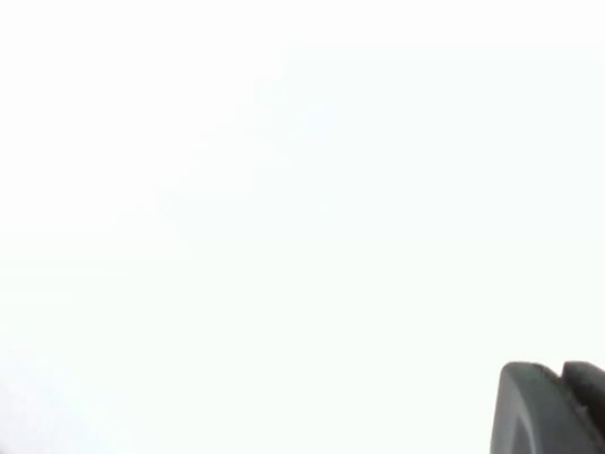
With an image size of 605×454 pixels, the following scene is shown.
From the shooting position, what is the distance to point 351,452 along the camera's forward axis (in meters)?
0.557

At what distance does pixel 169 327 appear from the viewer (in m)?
0.560

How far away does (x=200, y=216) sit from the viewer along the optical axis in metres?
0.543

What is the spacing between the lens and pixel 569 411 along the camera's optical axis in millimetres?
95

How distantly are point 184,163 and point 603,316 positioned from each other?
0.336m

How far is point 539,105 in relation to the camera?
50.0 cm

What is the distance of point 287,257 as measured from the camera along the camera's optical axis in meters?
0.539

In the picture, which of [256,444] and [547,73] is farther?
[256,444]

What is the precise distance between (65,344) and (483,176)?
0.363 metres

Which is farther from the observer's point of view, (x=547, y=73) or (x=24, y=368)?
(x=24, y=368)

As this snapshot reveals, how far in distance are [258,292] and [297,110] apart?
147 millimetres

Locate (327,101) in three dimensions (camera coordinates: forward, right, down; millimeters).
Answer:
(517, 19, -94)

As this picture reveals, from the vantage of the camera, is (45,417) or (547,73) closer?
(547,73)

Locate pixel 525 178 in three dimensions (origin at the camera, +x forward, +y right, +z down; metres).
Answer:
(0.508, 0.162, -0.035)

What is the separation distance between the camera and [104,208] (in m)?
0.549

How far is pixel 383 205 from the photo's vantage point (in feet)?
1.715

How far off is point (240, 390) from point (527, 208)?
10.48 inches

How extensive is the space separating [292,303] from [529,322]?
18.1 centimetres

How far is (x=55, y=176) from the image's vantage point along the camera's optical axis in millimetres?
548

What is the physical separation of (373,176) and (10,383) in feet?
1.144

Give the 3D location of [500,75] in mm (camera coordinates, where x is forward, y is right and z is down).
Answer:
(499, 141, -108)
